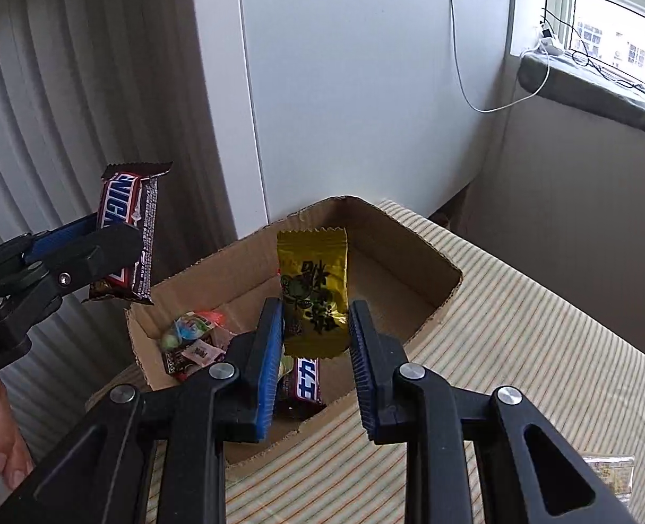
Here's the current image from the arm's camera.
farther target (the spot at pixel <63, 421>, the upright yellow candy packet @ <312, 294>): The spot at pixel <63, 421>
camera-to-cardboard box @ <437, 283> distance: 0.298 m
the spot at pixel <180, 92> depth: 0.235 m
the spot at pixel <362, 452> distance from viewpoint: 0.224 m
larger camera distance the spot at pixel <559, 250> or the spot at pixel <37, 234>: The spot at pixel <559, 250>
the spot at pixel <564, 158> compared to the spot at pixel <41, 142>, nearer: The spot at pixel <41, 142>
